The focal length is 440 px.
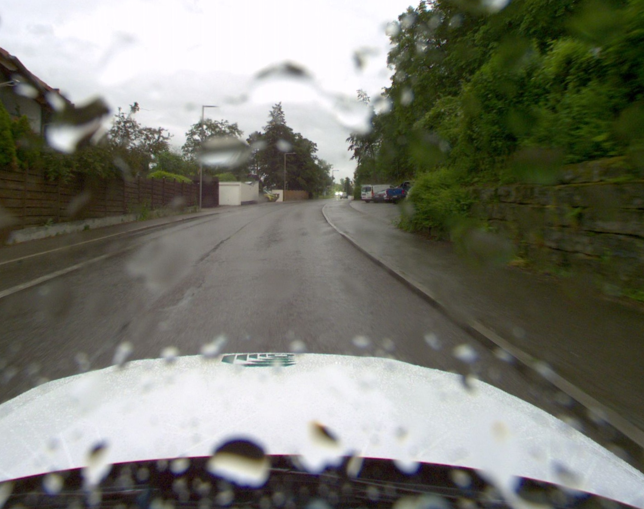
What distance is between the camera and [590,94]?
25.9 feet

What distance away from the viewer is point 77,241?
39.1ft

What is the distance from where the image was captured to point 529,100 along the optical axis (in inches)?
390

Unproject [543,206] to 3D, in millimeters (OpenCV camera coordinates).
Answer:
(3826, -915, 8574)

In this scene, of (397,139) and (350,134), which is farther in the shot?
(350,134)

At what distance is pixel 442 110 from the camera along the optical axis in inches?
602

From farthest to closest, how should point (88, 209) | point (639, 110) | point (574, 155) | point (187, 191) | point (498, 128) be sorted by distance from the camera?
point (187, 191)
point (88, 209)
point (498, 128)
point (574, 155)
point (639, 110)

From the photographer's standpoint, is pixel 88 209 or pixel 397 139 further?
pixel 397 139

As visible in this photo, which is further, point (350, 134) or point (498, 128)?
point (350, 134)

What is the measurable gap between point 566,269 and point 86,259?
30.4 ft

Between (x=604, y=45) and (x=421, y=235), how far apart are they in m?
7.37

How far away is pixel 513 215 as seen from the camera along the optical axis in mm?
9420

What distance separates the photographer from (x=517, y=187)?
9269mm

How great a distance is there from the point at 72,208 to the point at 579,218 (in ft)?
46.6

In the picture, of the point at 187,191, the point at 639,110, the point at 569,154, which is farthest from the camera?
the point at 187,191

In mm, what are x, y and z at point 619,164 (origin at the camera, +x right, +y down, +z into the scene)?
(3989, -1274, 6704)

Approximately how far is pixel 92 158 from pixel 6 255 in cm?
578

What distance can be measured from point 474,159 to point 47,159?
40.5 ft

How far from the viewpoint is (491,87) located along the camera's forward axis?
406 inches

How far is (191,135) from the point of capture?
72.9 meters

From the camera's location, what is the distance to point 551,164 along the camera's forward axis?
29.2ft

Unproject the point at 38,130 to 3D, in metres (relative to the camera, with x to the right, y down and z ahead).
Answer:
(-10.20, -4.31, 14.12)

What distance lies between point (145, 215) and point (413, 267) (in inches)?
636
